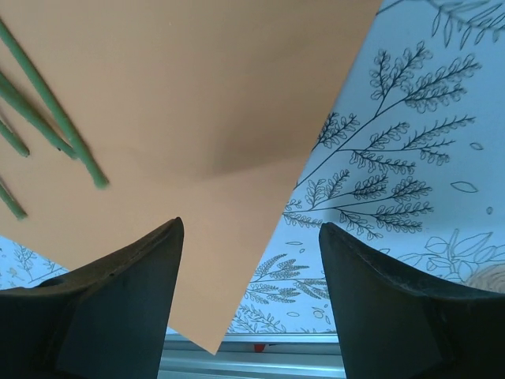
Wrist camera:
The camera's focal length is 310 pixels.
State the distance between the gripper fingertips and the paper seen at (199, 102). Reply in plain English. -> Distance is 65 mm.
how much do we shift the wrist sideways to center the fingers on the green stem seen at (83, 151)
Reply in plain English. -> Probably 103 mm left.
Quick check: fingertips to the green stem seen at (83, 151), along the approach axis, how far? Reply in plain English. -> 57 mm from the fingertips.
